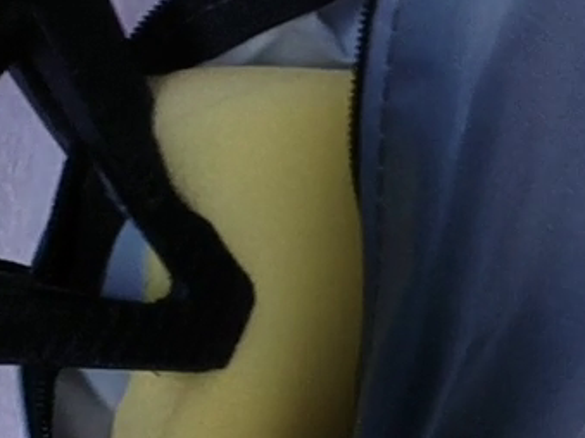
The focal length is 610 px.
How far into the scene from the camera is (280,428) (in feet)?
0.314

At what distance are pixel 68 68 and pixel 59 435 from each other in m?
0.058

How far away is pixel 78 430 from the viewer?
94 mm

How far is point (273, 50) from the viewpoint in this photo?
10.0cm

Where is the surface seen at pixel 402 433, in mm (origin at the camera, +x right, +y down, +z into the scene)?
(17, 34, 92)

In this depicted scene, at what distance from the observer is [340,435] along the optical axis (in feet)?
0.325

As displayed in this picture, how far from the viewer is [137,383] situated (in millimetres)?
99

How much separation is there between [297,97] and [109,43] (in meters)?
0.031

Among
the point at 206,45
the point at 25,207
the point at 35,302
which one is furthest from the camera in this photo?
the point at 25,207

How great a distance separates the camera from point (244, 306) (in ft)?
0.310

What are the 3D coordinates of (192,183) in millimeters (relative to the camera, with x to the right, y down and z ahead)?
(-15, -5, 88)

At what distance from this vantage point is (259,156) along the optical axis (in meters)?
0.091

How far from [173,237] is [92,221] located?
1.2 cm

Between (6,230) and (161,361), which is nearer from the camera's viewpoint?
(161,361)

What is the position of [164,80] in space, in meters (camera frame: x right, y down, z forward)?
(-0.019, -0.021, 0.090)

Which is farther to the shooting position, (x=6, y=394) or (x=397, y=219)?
(x=6, y=394)

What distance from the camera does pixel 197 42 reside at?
0.314 ft

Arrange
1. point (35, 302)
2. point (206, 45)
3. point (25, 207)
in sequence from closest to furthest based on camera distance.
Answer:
point (35, 302) → point (206, 45) → point (25, 207)

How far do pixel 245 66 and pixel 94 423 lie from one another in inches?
2.56

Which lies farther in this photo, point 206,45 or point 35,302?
point 206,45

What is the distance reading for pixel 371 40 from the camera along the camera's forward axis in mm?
75
